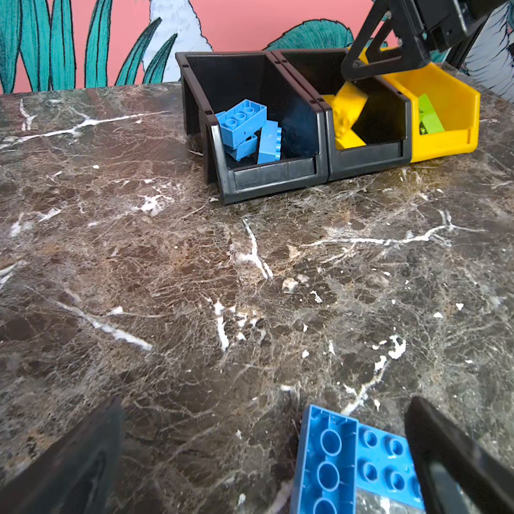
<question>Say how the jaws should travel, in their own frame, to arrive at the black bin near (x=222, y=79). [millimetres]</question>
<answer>Left: 43 mm, up: 102 mm, forward: 352 mm</answer>
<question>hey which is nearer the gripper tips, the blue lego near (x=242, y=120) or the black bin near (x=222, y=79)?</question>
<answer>The blue lego</answer>
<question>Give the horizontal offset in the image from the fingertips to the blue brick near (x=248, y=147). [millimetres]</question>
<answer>Left: 11 mm</answer>
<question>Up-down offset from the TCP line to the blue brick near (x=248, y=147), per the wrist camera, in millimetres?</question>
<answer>Up: 34 mm</answer>
